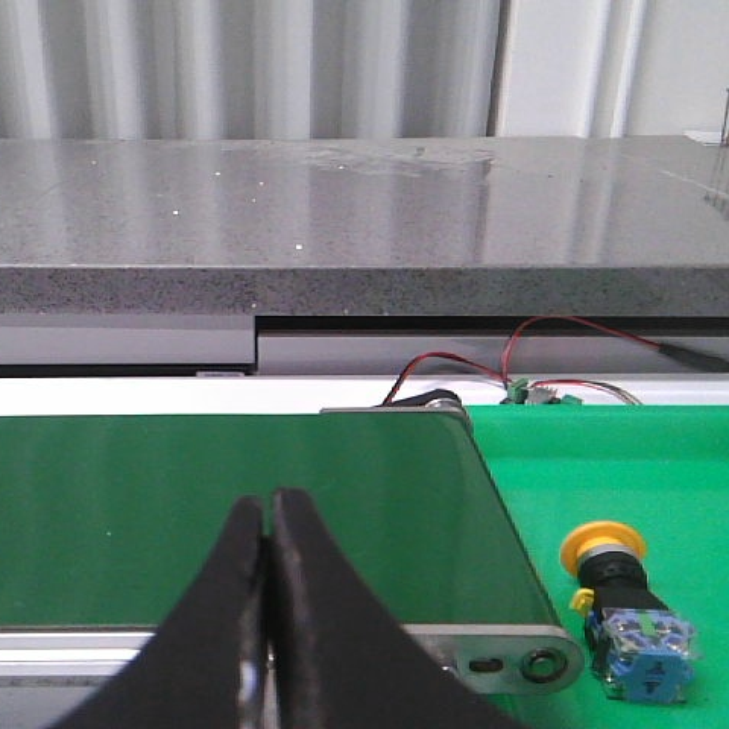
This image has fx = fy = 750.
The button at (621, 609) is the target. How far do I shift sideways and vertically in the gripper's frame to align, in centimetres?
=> 14.8 centimetres right, then 14.7 centimetres down
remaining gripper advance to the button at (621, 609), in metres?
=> 0.165 metres
